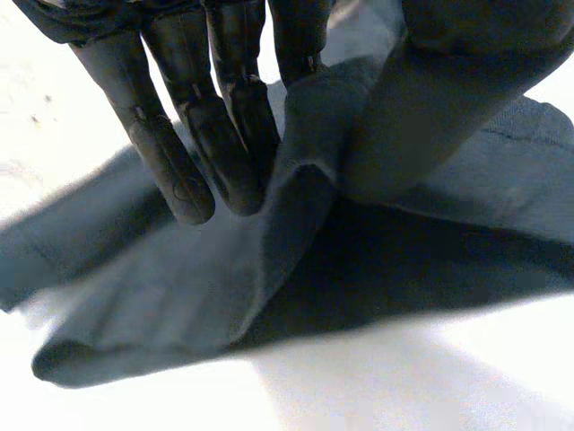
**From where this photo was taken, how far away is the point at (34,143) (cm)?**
It's 55.1 cm away.

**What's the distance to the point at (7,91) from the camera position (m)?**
Close to 0.525 m.

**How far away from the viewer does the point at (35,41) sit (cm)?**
About 54.3 cm from the camera.

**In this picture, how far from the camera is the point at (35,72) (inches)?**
Depth: 21.5 in.

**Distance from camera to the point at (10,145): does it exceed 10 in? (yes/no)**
yes

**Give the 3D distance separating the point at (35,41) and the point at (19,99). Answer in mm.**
They're about 95 mm apart.

